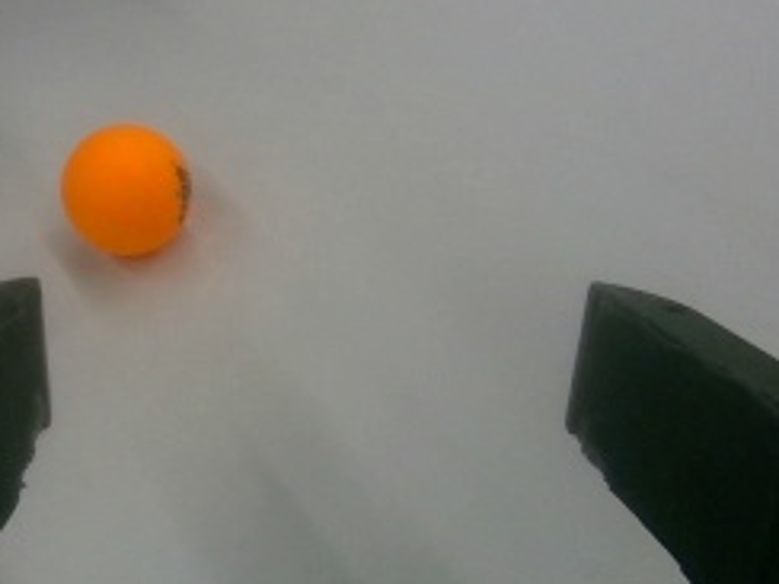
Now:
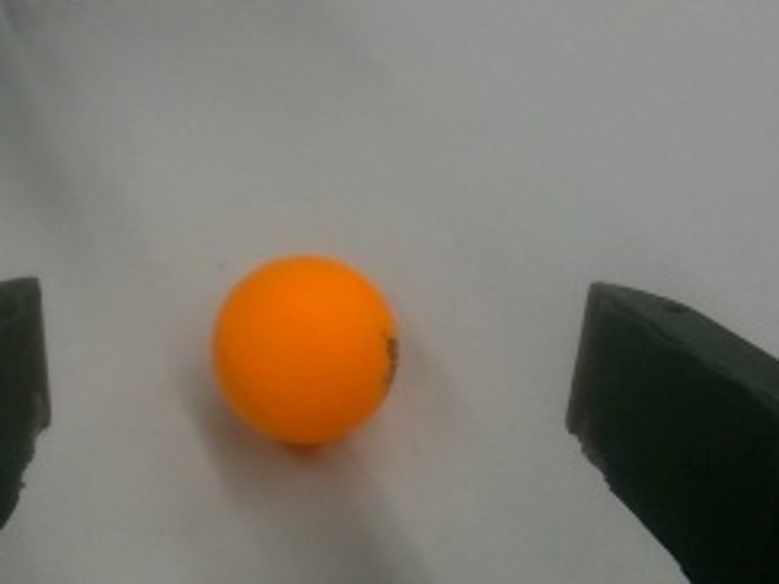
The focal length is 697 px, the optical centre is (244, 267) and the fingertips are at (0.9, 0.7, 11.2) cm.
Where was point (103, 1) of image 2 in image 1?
out of view
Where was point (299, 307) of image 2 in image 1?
[114, 152]
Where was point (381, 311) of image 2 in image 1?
[173, 153]
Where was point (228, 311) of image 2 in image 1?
[69, 166]
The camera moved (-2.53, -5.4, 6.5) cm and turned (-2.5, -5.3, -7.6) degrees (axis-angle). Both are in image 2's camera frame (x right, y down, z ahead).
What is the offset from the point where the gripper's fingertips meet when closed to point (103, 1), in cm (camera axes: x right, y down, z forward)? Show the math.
In image 1: out of view, so can't triangulate
Depth by eye: about 26.8 cm
Right of the camera = (x - centre x) * depth / focal length = (103 - 244) * 26.8 / 697 = -5.4 cm
Down from the camera = (y - centre y) * depth / focal length = (1 - 267) * 26.8 / 697 = -10.2 cm
From the fingertips = (right, down, depth) - fingertips = (-5.4, -10.2, 26.8) - (0.9, 0.7, 11.2) = (-6.3, -10.9, 15.6) cm
If I closed now, would that point be between the fingertips? no
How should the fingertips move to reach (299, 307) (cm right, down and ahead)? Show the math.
In image 1: (114, 152)
Lens distortion: small
Corrected for the turn = (114, 152) rotated by (2.5, 5.3, 7.6) degrees = (197, 110)
Shift in y = 110 - 307 = -197 px
Pixels from centre = 110 - 267 = -157 px
Depth = (focal length * move down - pixels from centre * move ahead) / shift = (697 * (-5.4) - (-157) * 6.5) / (-197) = (-3763.8 - (-1020.5)) / (-197) = -2743.3 / (-197) = 13.9 cm
Right of the camera = (x - centre x) * depth / focal length = (299 - 244) * 13.9 / 697 = 1.1 cm
Down from the camera = (y - centre y) * depth / focal length = (307 - 267) * 13.9 / 697 = 0.8 cm
From the fingertips = (right, down, depth) - fingertips = (1.1, 0.8, 13.9) - (0.9, 0.7, 11.2) = (0.2, 0.1, 2.7) cm
If I closed now, would that point be between the fingertips? no
